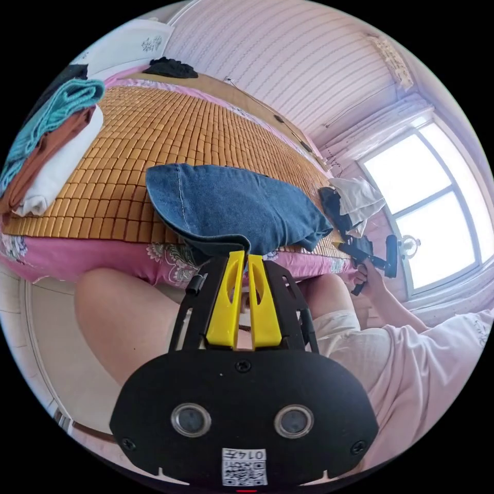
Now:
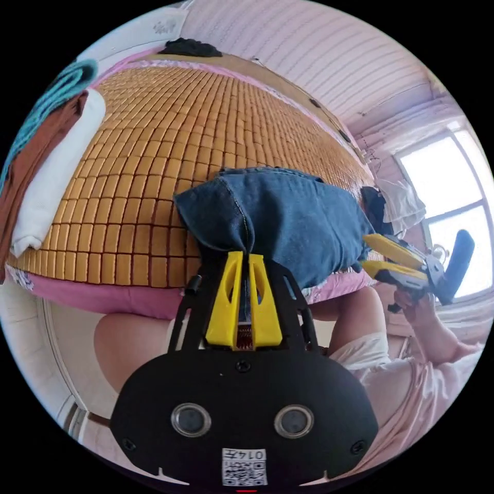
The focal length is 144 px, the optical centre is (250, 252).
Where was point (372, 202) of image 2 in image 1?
[329, 199]
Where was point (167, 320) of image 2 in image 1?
[134, 274]
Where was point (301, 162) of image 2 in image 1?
[253, 166]
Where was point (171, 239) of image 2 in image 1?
[143, 210]
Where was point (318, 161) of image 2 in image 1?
[271, 165]
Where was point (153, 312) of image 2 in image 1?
[124, 265]
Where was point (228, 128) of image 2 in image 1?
[192, 141]
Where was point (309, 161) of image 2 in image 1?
[261, 165]
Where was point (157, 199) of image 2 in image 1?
[136, 185]
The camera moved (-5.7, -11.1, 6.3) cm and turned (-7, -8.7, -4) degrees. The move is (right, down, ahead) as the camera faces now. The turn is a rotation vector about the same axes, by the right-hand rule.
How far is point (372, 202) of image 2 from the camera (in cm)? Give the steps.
In image 1: (329, 199)
Lens distortion: too large to triangulate
Estimated depth ≈ 64.4 cm
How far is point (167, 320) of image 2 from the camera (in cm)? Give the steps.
In image 1: (134, 274)
Lens distortion: too large to triangulate
Estimated depth ≈ 19.7 cm
